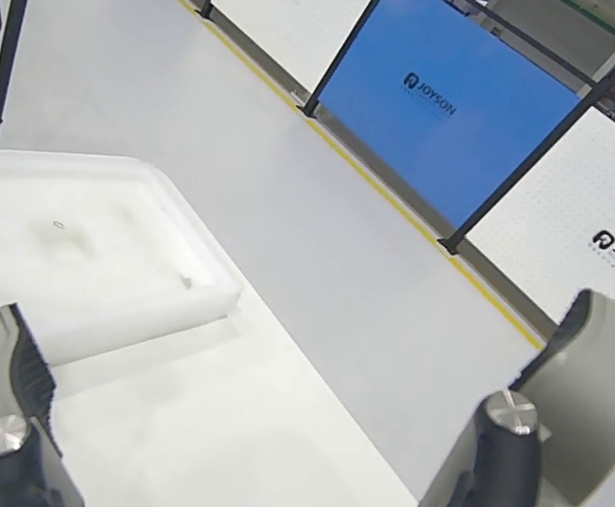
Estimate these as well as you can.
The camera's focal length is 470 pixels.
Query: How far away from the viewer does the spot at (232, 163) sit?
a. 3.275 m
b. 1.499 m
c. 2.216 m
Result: c.
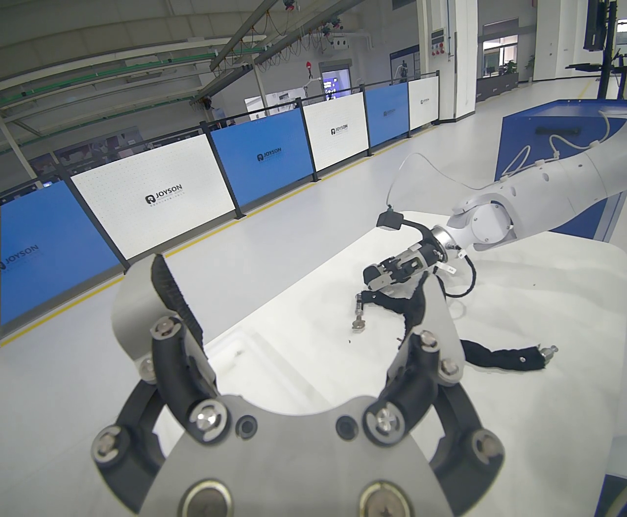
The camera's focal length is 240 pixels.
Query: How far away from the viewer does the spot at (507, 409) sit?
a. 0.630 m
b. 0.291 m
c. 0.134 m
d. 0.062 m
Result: b.
